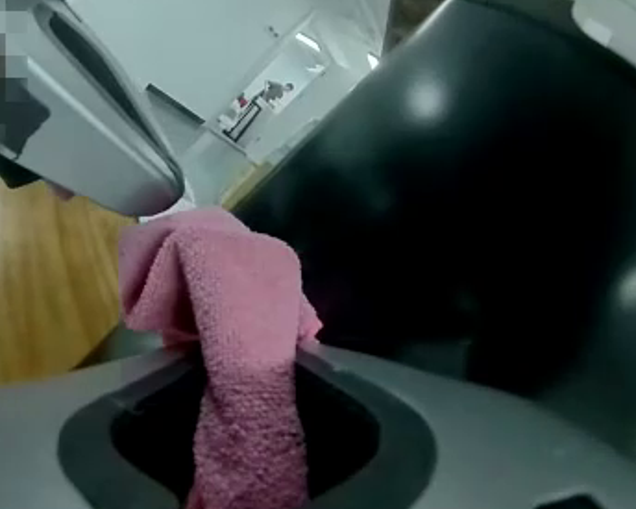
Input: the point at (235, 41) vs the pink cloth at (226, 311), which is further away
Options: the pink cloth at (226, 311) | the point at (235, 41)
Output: the point at (235, 41)
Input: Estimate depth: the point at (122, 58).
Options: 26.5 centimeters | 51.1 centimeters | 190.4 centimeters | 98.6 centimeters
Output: 190.4 centimeters
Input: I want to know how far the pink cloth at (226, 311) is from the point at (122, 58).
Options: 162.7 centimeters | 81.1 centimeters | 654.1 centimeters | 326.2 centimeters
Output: 326.2 centimeters
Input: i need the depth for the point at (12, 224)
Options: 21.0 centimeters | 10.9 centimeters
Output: 21.0 centimeters
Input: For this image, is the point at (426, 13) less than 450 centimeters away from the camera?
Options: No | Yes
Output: Yes
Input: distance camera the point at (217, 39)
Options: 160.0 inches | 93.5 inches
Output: 93.5 inches
